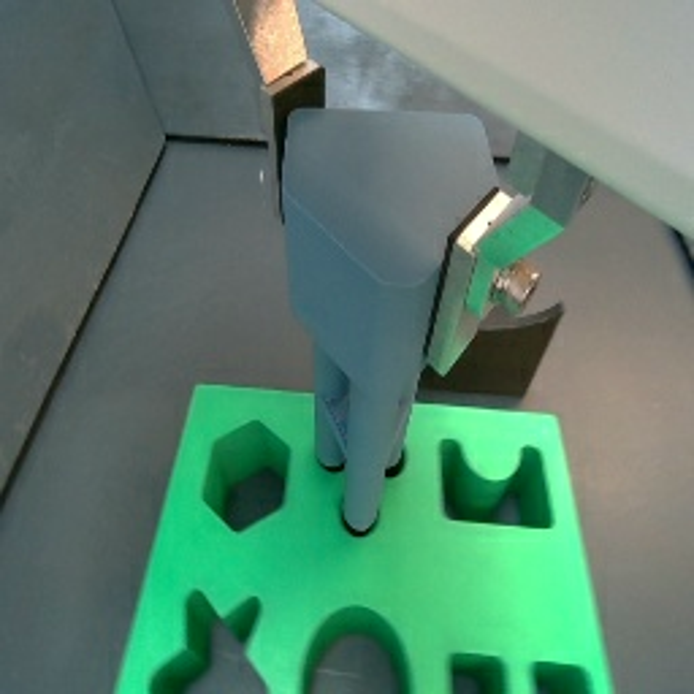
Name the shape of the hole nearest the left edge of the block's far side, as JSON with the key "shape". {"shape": "hexagon"}
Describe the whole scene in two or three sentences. A gripper holds a blue-grey piece with three round prongs, whose tips are at matching round holes in a green block. The block has several other cutouts of different shapes, and it sits on a dark grey surface with a grey wall to the left.
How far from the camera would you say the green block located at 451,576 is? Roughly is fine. 22 cm
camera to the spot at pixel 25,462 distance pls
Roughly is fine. 30 cm
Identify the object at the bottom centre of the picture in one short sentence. It is a green block with variously shaped holes cut into it.
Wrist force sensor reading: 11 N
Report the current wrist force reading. 11 N
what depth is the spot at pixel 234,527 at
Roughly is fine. 28 cm
